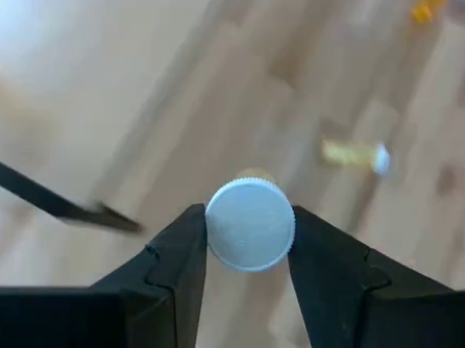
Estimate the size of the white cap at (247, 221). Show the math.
Real size ≈ 2.7 cm
Endpoints: (221, 186), (278, 262)
Size in the image = √((278 − 221)² + (262 − 186)²) = 95 px
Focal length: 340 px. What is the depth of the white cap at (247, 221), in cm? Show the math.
Depth = focal length × real size / size in the image = 340 × 2.7 / 95 = 9.7 cm
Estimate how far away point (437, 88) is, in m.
0.395
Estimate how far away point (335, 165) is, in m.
0.372
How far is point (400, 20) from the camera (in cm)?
42.1
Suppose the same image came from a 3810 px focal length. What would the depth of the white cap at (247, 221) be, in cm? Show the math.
Depth = focal length × real size / size in the image = 3810 × 2.7 / 95 = 108.3 cm
